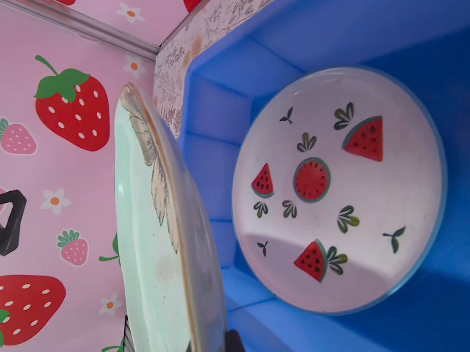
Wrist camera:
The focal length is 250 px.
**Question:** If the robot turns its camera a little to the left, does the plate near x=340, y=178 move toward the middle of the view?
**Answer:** no

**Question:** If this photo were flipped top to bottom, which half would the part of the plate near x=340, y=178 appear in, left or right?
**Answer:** right

